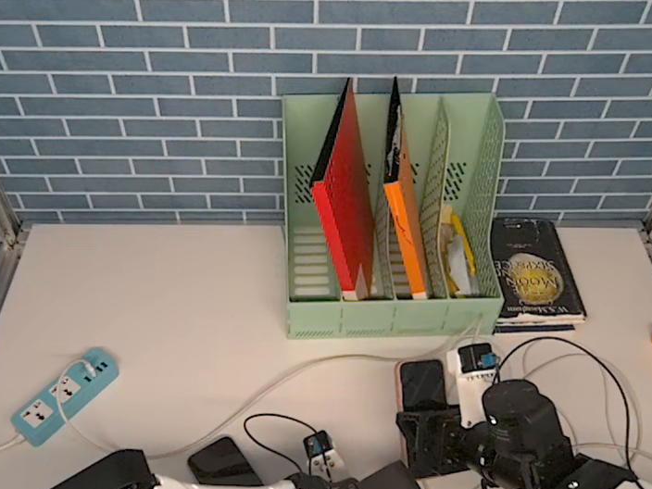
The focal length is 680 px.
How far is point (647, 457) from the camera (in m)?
0.950
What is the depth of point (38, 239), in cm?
122.1
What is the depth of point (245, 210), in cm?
126.0
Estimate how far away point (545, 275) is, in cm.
113.4
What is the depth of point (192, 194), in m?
1.228
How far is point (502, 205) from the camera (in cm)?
124.4
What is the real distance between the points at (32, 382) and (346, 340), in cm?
48.0
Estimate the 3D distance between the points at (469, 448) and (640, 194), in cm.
72.6
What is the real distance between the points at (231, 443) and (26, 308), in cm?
43.7
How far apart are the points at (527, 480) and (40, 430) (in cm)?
65.0
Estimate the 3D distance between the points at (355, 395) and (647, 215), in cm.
67.1
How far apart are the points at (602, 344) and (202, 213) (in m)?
0.721
